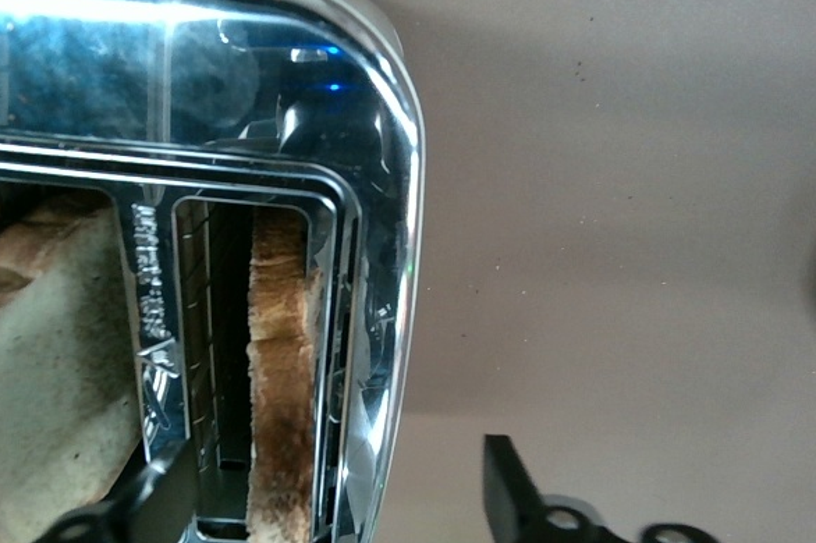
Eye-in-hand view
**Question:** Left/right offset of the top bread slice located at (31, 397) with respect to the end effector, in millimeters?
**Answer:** left: 83

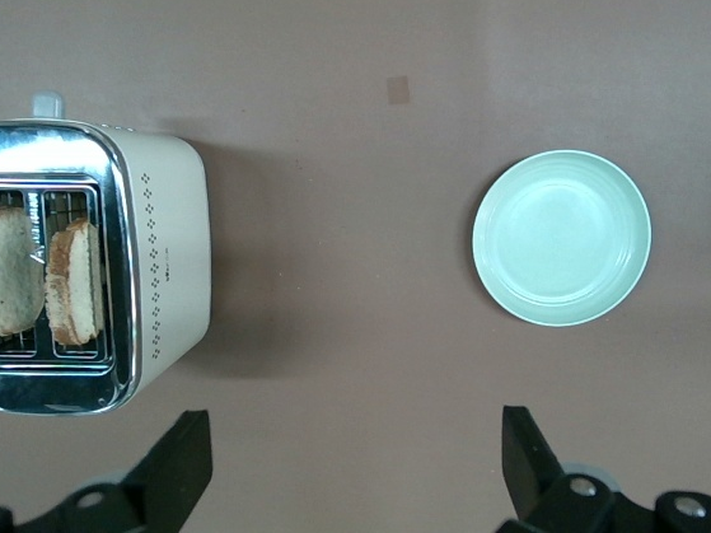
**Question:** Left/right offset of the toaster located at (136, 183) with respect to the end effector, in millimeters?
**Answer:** left: 202

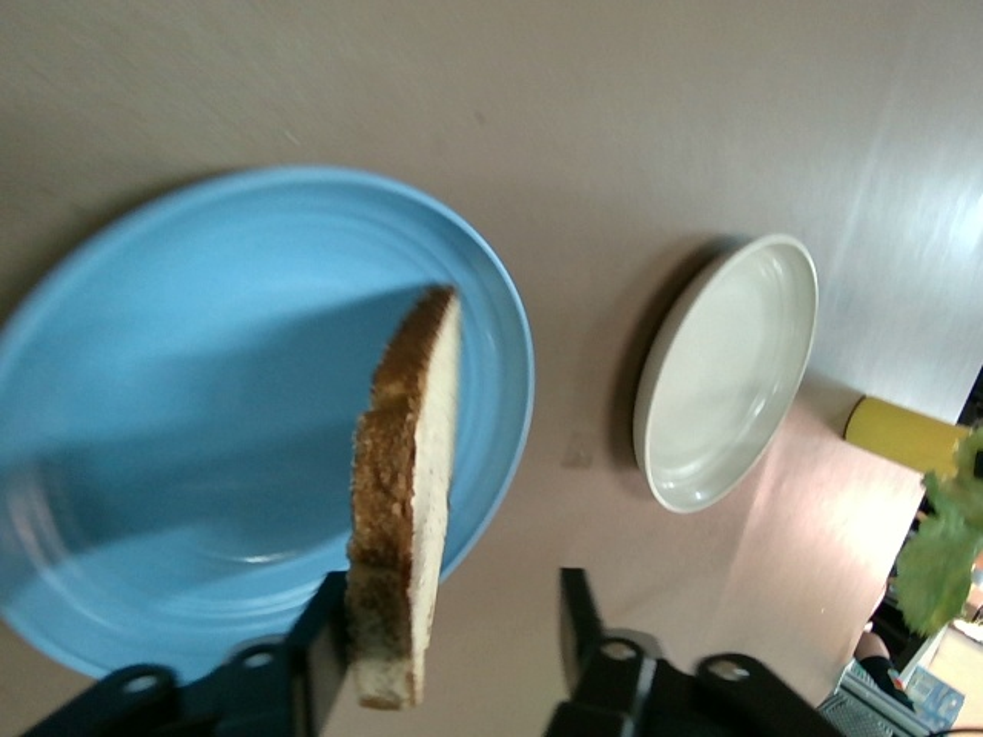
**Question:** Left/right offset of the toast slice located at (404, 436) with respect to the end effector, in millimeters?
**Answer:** left: 11

